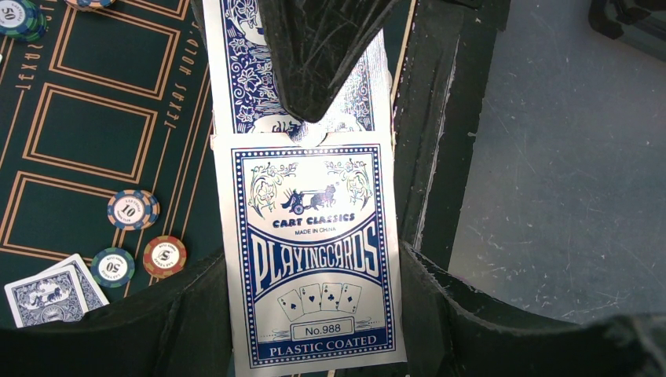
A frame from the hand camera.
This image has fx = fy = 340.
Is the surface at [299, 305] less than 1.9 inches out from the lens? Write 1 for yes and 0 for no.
0
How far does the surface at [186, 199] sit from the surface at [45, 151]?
Measured point to point, the surface at [45, 151] and the surface at [186, 199] are 5.6 inches apart.
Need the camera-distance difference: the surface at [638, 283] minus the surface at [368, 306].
Subtracting the depth of the surface at [368, 306] from that of the surface at [638, 283] gives 15.4 inches.
